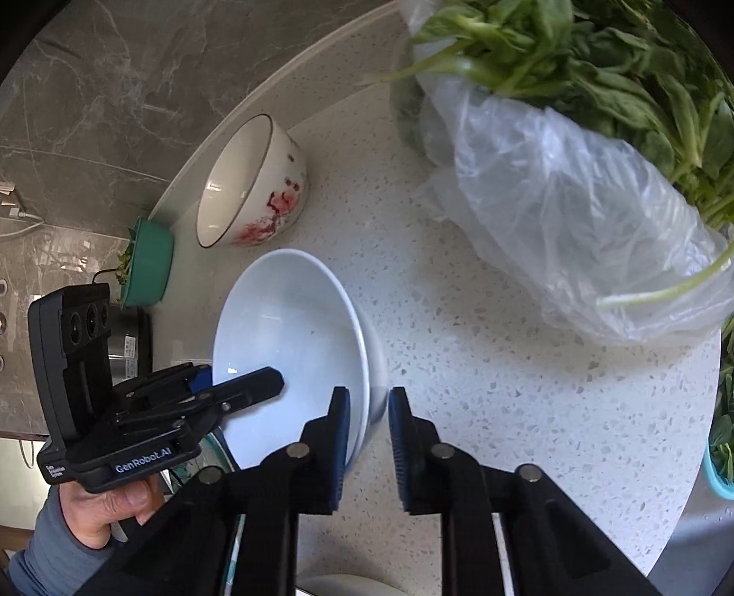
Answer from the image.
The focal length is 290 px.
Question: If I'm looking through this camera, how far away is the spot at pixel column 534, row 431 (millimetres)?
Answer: 97

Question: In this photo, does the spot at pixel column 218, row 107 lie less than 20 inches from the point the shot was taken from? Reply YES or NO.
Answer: YES

